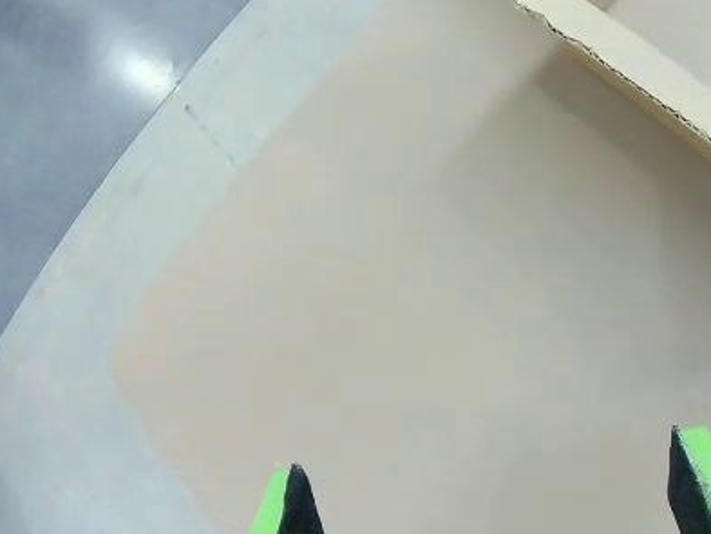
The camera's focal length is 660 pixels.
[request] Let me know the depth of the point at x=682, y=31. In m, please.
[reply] ~0.43 m
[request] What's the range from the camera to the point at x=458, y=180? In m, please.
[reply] ~0.49 m
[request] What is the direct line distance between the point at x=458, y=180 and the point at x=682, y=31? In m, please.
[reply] ~0.21 m
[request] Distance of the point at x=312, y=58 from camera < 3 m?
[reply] yes
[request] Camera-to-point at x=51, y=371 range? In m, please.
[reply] ~1.90 m
